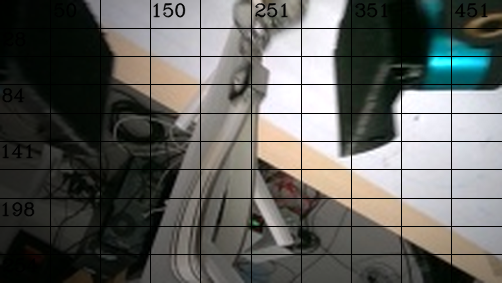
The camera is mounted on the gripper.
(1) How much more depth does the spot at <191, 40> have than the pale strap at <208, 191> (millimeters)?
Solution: 189 millimeters farther.
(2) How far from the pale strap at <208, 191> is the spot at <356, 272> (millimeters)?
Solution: ~2103 millimeters
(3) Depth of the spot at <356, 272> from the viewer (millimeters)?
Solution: Approximately 2164 millimeters.
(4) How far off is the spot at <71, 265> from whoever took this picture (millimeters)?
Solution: About 2807 millimeters from the camera.
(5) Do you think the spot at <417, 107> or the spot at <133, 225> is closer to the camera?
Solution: The spot at <417, 107> is nearer the lens.
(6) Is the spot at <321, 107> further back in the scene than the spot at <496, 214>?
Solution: no
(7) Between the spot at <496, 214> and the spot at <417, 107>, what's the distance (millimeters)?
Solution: Just about 166 millimeters.
